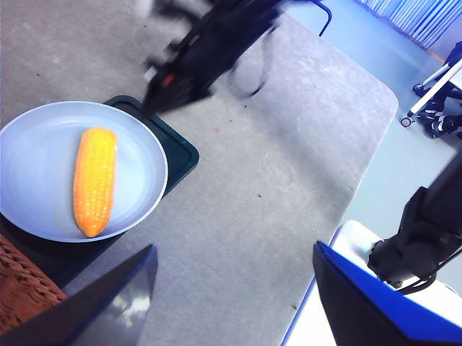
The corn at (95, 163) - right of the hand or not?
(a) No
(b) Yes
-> (a)
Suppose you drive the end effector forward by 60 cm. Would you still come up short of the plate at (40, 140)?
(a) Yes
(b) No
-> (b)
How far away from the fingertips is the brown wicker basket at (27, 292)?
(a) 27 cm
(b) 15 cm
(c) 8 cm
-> (a)
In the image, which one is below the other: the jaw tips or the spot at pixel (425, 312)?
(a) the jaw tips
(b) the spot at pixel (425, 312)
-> (b)
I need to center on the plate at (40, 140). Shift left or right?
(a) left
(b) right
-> (a)
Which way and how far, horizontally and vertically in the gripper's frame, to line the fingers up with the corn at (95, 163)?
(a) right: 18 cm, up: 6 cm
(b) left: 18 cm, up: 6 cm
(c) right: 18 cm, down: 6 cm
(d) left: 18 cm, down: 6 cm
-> (d)
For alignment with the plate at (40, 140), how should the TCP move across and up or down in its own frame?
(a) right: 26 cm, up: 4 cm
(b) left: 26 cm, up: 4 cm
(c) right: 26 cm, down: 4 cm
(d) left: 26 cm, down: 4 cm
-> (d)
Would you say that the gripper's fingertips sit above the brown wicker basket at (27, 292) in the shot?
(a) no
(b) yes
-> (b)
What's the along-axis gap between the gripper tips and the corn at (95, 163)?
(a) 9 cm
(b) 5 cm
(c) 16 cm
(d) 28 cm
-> (d)
